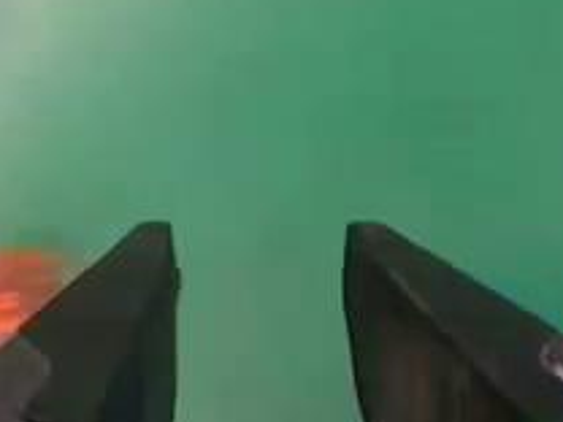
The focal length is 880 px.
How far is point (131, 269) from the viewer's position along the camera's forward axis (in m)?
0.09

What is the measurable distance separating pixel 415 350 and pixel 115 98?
93 mm

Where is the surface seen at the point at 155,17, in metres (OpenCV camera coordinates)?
(-0.023, -0.035, 0.156)

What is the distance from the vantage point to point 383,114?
0.17 meters

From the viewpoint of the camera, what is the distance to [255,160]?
0.544ft

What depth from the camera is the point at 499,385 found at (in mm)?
70

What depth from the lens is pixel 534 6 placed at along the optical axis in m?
0.16

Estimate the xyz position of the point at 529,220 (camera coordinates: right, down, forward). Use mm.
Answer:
(46, 1, 174)

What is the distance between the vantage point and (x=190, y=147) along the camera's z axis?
16.3 centimetres

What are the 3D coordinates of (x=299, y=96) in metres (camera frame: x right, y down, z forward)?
(0.003, -0.022, 0.163)

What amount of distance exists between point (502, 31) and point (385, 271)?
0.284ft

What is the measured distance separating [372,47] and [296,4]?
16 mm

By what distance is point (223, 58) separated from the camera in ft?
0.52

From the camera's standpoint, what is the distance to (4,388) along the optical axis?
0.216 ft

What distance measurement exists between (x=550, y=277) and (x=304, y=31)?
0.07 m

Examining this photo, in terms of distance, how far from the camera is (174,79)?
0.16 m
